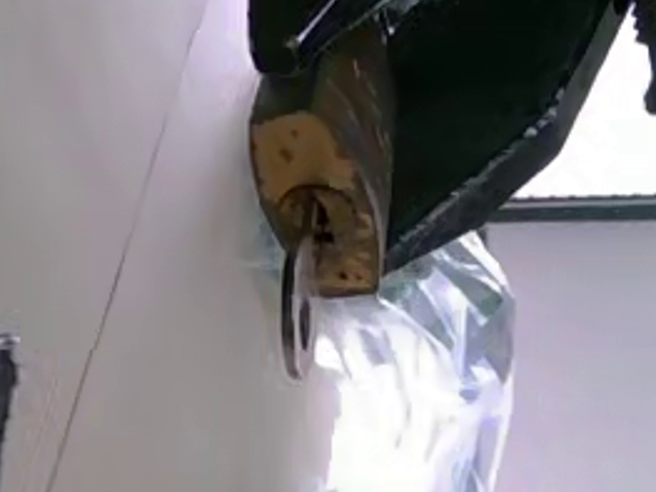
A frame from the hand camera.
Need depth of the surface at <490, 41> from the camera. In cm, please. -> Roughly 13.5 centimetres
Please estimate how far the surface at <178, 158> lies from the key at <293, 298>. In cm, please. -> Roughly 32.4 centimetres
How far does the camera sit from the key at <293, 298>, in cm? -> Roughly 11.0 centimetres
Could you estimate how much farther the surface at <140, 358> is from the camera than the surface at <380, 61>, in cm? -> Roughly 24.9 centimetres
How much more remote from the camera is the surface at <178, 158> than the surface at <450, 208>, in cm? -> Roughly 30.5 centimetres
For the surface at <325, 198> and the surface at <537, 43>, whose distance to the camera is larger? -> The surface at <537, 43>
